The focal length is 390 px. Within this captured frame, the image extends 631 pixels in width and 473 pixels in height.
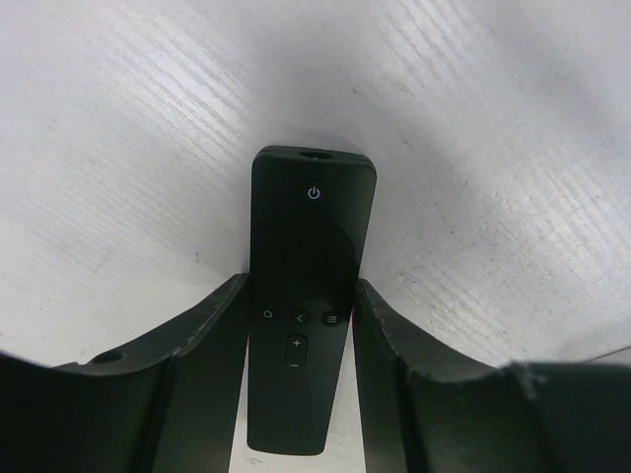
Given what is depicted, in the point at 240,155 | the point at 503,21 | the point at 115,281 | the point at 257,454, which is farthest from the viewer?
the point at 257,454

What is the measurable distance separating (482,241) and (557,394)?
11.7 cm

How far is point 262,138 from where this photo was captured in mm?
126

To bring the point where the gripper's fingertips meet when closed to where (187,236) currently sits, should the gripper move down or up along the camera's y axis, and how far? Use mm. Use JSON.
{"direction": "up", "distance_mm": 19}

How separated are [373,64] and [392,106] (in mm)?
14

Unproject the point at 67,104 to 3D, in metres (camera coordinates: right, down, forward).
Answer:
(-0.080, -0.044, 0.124)

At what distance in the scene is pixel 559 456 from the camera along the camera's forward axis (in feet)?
0.095

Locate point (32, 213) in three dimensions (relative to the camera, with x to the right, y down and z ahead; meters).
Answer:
(-0.106, -0.010, 0.145)

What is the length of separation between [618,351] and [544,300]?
4.6cm

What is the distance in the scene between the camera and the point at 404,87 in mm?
116

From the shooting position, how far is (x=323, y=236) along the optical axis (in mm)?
130

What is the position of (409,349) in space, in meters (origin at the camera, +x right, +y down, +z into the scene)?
(0.020, 0.023, 0.081)

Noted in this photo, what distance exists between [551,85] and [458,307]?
8.5cm

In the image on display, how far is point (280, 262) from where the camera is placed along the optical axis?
13.5 cm

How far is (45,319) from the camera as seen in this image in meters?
0.172

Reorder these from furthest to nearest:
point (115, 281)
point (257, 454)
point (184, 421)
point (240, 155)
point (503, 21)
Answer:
1. point (257, 454)
2. point (115, 281)
3. point (240, 155)
4. point (503, 21)
5. point (184, 421)

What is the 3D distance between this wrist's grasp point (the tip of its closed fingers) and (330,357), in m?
0.032

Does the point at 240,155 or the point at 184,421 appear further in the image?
the point at 240,155

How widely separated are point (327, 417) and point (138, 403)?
0.132m

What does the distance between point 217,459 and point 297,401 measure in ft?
0.227

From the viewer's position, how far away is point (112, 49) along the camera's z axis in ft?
0.377

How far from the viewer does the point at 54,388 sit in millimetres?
44

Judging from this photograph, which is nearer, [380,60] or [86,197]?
[380,60]

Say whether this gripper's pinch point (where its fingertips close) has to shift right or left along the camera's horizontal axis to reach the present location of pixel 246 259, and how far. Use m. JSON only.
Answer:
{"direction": "left", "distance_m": 0.021}

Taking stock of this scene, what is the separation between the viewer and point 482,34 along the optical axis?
0.353 feet

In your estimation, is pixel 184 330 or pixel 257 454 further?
pixel 257 454

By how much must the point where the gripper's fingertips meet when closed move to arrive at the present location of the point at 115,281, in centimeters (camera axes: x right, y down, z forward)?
(-7.7, 0.0, 0.9)
